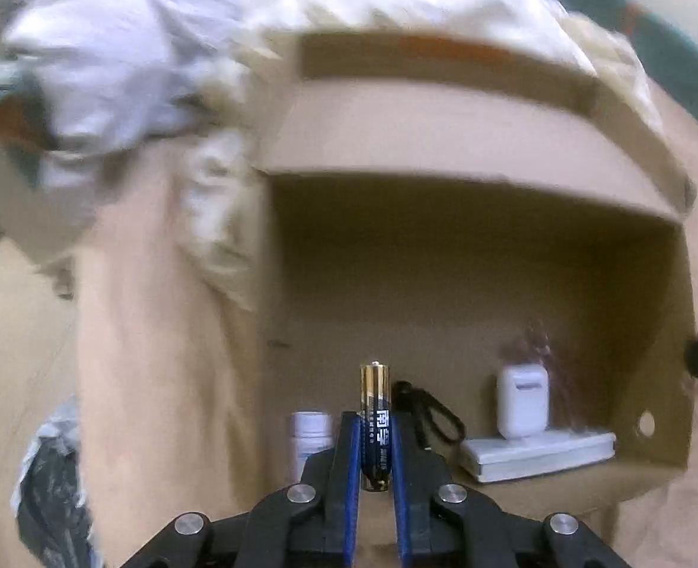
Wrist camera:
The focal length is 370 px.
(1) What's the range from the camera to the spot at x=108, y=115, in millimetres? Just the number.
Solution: 300
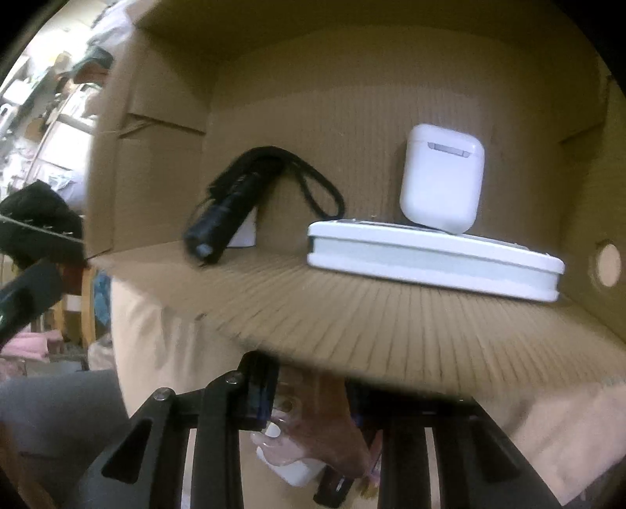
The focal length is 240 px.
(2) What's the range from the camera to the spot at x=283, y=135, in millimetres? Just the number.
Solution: 149
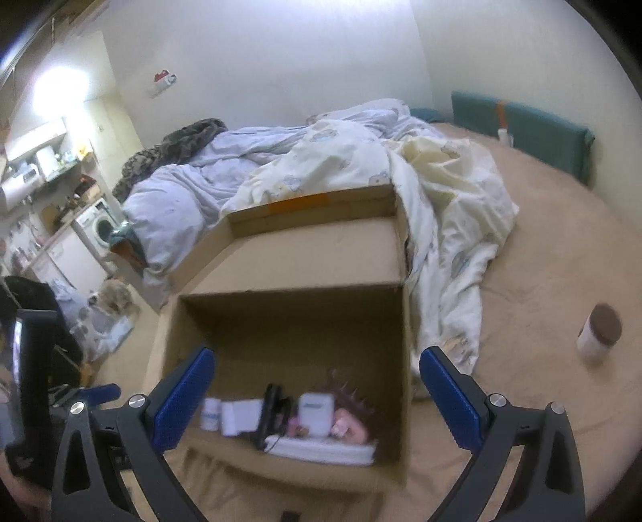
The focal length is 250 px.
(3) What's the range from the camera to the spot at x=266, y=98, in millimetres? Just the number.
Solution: 1247
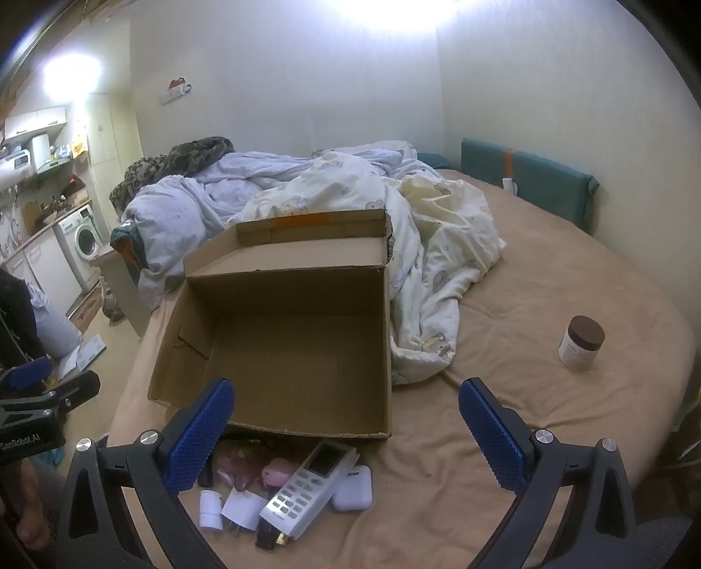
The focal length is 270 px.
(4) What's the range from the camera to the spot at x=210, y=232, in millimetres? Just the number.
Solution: 664
